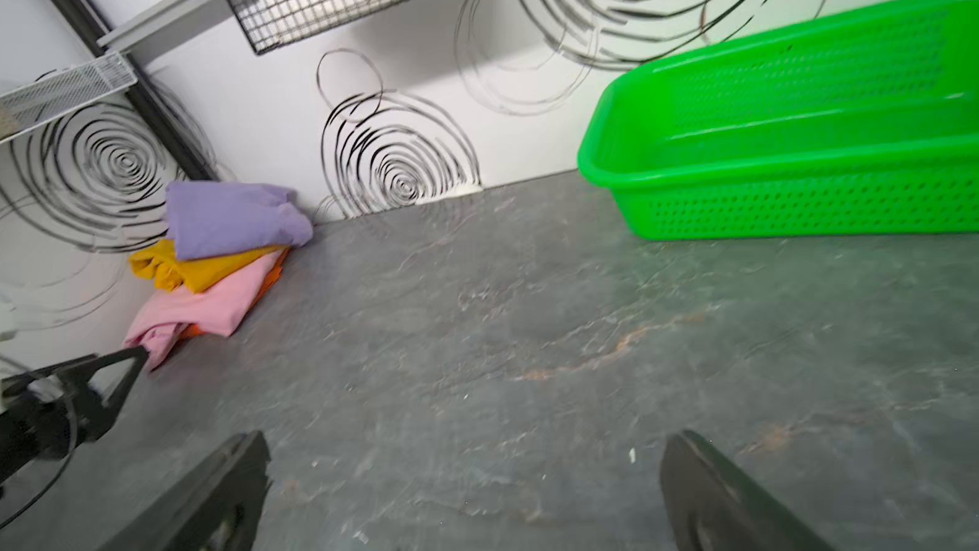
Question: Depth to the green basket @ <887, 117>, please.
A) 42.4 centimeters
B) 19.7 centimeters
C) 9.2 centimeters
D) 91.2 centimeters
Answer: A) 42.4 centimeters

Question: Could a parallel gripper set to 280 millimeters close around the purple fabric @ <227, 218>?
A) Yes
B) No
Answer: A) Yes

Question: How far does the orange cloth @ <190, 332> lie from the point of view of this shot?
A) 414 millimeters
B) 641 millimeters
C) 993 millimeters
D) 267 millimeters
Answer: B) 641 millimeters

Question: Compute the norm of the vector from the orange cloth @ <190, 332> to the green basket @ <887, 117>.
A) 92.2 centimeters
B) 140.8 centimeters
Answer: A) 92.2 centimeters

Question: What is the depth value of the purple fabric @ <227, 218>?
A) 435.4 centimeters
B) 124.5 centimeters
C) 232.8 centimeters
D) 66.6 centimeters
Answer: D) 66.6 centimeters

